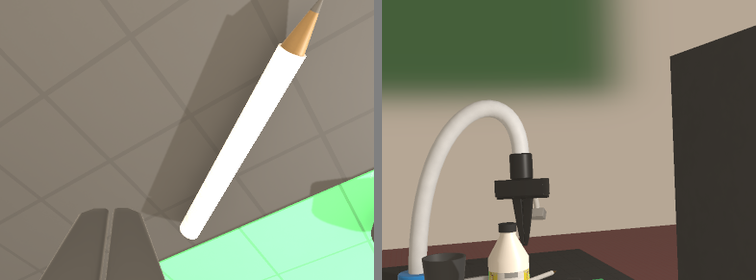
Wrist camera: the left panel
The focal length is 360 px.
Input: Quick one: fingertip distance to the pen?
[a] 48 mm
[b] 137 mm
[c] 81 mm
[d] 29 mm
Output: [c] 81 mm
